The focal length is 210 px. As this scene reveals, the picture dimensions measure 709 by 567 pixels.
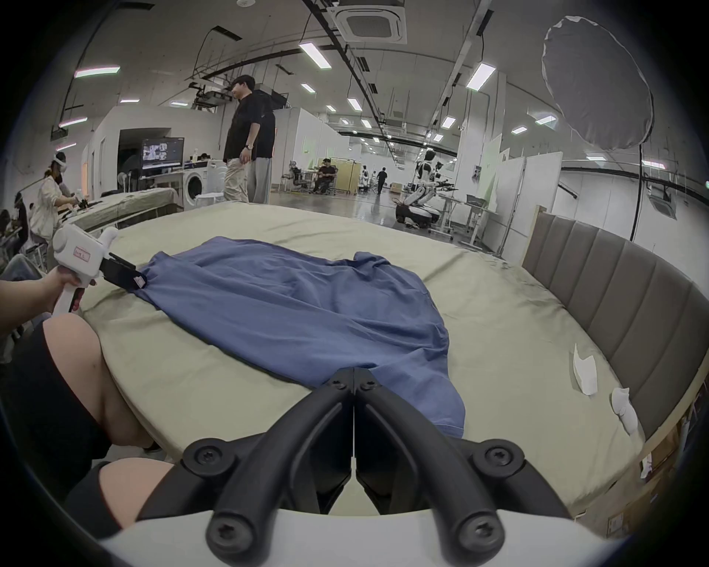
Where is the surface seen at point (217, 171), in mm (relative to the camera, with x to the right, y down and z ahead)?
(-1845, -1512, 2170)

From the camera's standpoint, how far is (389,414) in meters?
0.067

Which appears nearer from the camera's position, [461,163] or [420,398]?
[420,398]

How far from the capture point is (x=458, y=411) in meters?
0.191

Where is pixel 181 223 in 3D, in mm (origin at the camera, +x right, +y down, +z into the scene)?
(-760, -264, 694)

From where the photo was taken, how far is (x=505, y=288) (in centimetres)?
59.6

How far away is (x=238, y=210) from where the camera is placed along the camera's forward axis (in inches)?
39.41

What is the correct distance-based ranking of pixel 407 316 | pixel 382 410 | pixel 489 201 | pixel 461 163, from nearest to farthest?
pixel 382 410, pixel 407 316, pixel 489 201, pixel 461 163

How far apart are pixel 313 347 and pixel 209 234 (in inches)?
24.11

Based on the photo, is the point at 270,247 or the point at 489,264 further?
the point at 489,264

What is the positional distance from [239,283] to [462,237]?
4434 mm

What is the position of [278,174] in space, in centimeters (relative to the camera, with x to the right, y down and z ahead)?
(-267.0, -385.6, 649.0)

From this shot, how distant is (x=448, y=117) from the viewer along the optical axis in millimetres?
5003

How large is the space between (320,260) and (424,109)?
29.730 feet

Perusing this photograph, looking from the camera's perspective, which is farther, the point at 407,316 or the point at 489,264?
the point at 489,264

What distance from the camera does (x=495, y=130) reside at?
3968 millimetres

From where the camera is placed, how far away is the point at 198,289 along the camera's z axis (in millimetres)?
306

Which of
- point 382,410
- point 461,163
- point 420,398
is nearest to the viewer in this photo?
point 382,410

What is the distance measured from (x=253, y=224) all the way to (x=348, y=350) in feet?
2.367

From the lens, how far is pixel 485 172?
322.4cm

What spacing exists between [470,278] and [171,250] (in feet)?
2.998

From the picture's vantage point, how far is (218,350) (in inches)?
8.91

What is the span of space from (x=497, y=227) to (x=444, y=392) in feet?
13.203
